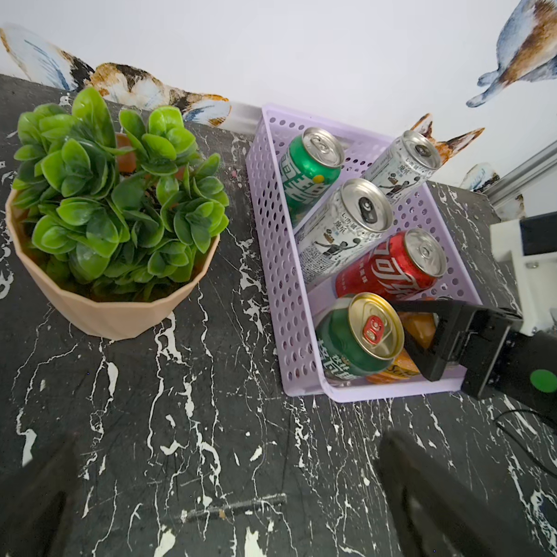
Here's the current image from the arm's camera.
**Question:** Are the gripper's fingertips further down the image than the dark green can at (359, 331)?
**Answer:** Yes.

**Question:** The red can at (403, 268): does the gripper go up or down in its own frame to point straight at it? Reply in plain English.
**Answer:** For pointing at the red can at (403, 268), the required vertical shift in the gripper's own frame is down.

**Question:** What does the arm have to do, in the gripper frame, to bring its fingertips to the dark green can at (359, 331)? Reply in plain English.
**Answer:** You'd move 10.1 cm to the right, 6.5 cm down and 14.0 cm forward.

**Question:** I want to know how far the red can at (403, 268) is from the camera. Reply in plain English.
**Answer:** Estimated at 31.9 cm.

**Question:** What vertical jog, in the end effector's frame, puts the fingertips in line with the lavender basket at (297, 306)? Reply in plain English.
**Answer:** Go 7.5 cm down.

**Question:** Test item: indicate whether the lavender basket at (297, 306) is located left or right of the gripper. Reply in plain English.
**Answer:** Right, I think.

